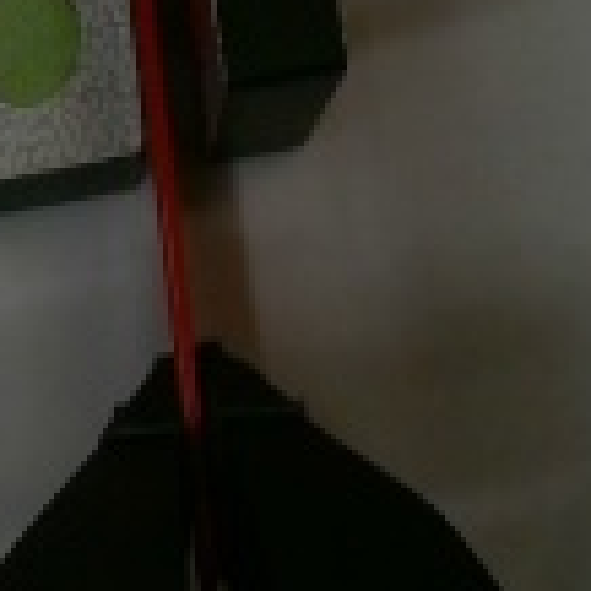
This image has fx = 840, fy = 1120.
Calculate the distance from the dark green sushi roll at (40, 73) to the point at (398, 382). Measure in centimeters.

7.5 centimetres

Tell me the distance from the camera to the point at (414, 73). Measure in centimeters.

15.8 centimetres

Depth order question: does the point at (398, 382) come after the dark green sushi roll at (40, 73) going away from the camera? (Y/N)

Y

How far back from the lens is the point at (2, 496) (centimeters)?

14.2 centimetres

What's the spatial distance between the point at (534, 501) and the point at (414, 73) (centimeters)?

6.3 centimetres

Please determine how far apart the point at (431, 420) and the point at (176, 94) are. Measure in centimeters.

6.4 centimetres

